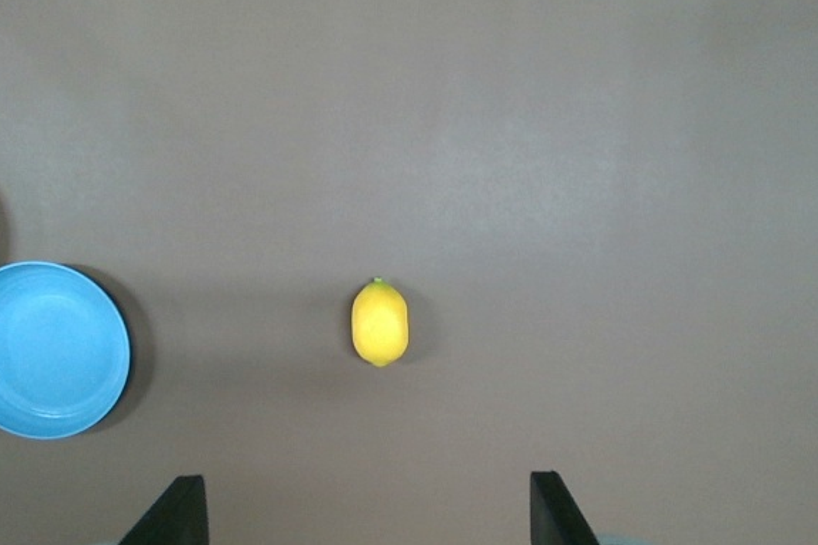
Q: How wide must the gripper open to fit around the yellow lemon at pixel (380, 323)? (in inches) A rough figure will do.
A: roughly 2 inches
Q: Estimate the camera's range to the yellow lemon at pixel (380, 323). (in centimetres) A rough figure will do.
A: 55 centimetres.
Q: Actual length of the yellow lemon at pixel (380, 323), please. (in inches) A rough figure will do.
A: I'd guess 3 inches.
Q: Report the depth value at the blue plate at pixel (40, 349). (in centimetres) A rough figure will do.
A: It's about 61 centimetres away.
